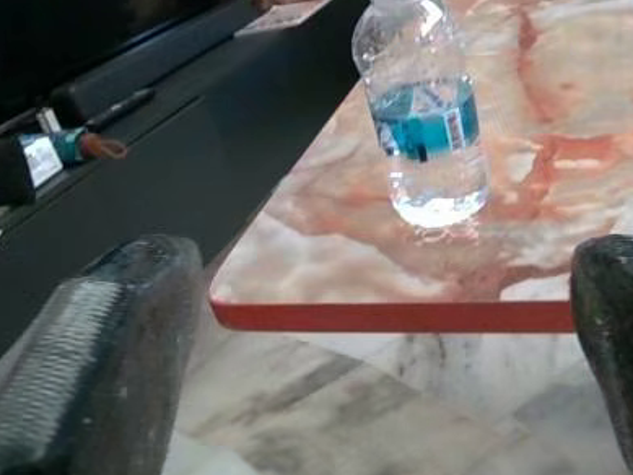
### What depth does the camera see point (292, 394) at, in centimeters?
Maybe 132.8 cm.

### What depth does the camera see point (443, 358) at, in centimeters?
Maybe 129.3 cm.

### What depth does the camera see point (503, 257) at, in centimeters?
Maybe 31.3 cm.

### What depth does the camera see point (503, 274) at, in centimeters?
Maybe 30.4 cm.

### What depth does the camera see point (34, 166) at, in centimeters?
Maybe 107.7 cm.

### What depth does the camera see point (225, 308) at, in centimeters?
Maybe 34.7 cm.

